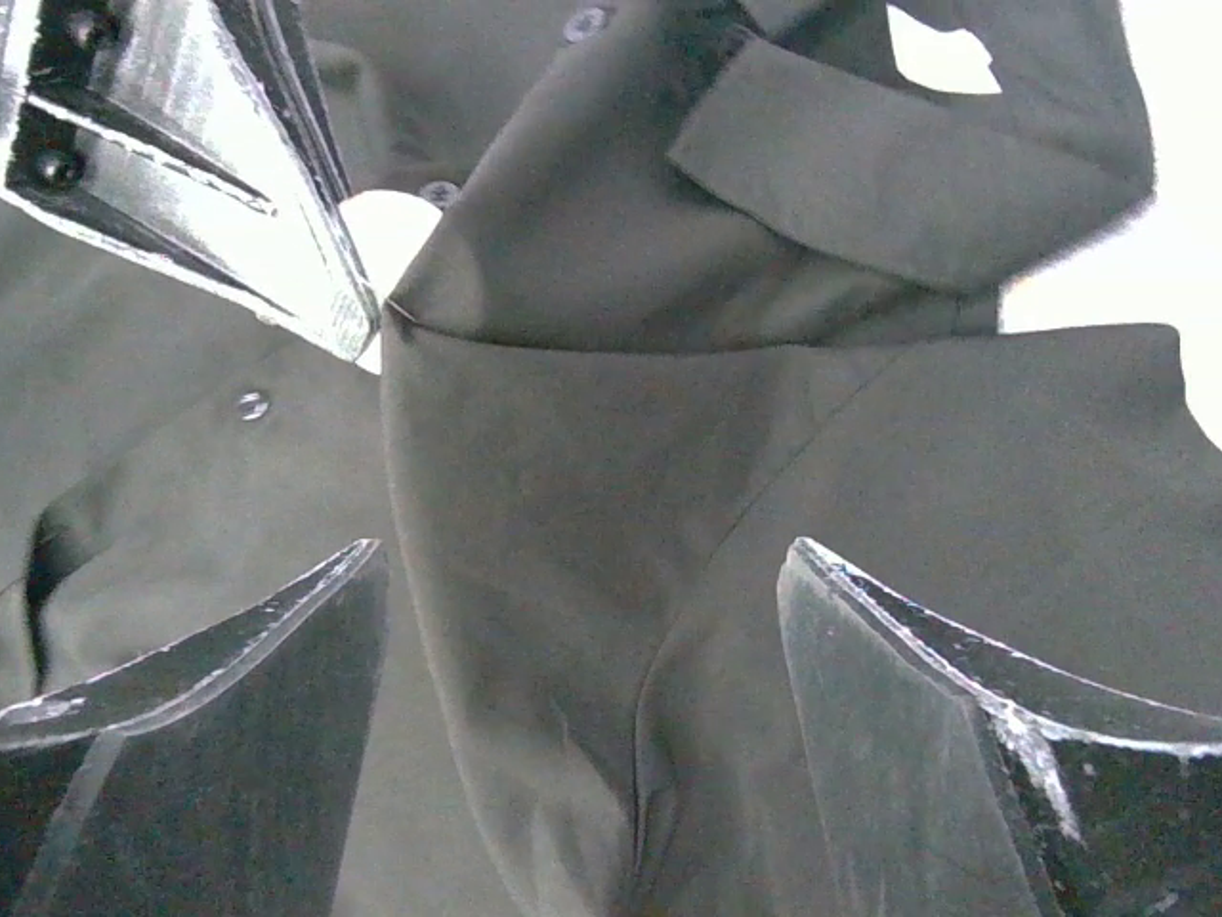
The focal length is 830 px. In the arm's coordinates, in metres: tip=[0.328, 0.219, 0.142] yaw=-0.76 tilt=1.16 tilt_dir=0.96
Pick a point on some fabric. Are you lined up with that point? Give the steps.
Fabric: pixel (705, 377)
Where the gripper would land if lowered straight down: (715, 601)
Gap right in the picture: about 0.004 m
Gap up in the picture: about 0.065 m
Picture right, in the arm's axes = (cos(yaw), sin(yaw)) = (cos(-0.76), sin(-0.76)) = (0.725, -0.689)
Picture up, in the arm's axes = (-sin(yaw), cos(yaw)) = (0.689, 0.725)
Move = gap right * picture right + gap up * picture up = 0.004 * (0.725, -0.689) + 0.065 * (0.689, 0.725) = (0.048, 0.044) m
Goal = tip + move = (0.328, 0.219) + (0.048, 0.044) = (0.376, 0.263) m
Length of the move = sqrt(0.048^2 + 0.044^2) = 0.065 m
Lined up (within 0.02 m)? 0.065 >= 0.02, so no
